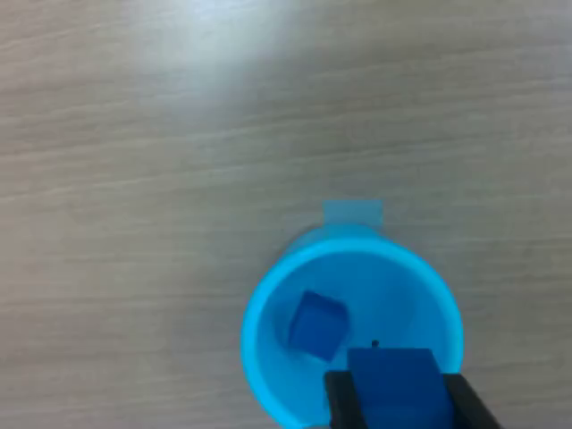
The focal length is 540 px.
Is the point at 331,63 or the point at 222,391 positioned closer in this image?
the point at 331,63

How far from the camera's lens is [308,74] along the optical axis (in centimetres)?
29.7

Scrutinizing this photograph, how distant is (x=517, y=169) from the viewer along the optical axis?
30.1 centimetres

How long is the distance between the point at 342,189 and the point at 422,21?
0.320 ft

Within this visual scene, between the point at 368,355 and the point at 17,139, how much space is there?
0.244m

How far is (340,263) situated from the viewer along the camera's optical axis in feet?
1.009

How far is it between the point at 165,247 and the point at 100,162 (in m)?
0.060

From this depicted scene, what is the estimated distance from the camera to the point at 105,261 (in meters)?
0.320

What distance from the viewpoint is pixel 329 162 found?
0.305m

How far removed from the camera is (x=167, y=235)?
0.316 meters

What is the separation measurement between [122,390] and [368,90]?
0.750 ft

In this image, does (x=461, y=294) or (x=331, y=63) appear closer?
(x=331, y=63)

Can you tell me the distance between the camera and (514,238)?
30.8cm

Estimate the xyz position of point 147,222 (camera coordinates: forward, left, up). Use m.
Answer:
(0.315, 0.079, -0.003)

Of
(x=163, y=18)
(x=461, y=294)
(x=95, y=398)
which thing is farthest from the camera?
(x=95, y=398)

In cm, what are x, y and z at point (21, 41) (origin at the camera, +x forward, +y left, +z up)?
(30.0, 14.3, 9.5)

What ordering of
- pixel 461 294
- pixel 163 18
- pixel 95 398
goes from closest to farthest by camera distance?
pixel 163 18
pixel 461 294
pixel 95 398

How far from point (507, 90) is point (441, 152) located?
0.152 feet

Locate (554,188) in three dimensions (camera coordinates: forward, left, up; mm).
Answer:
(302, -148, 15)

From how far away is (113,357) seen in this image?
1.085ft

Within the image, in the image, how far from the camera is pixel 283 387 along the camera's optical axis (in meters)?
0.269

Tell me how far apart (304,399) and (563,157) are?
0.620ft

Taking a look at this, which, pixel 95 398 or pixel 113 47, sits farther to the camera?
pixel 95 398
